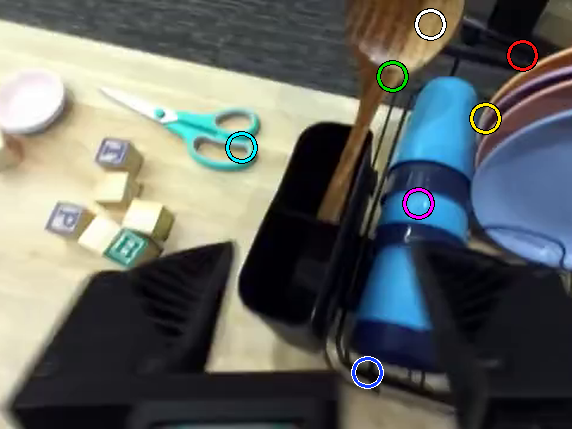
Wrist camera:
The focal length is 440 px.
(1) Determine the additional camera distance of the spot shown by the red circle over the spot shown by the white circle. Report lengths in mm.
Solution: 1216
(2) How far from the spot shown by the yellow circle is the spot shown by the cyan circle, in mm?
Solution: 240
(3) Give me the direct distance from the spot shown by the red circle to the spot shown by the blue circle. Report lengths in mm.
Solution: 1521
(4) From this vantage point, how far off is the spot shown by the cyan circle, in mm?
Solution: 461
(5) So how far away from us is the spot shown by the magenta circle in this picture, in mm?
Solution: 329
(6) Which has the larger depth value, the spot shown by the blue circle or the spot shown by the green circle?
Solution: spot shown by the blue circle
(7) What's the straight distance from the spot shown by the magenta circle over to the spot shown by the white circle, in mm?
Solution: 128
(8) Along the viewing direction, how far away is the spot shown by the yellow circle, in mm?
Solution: 334
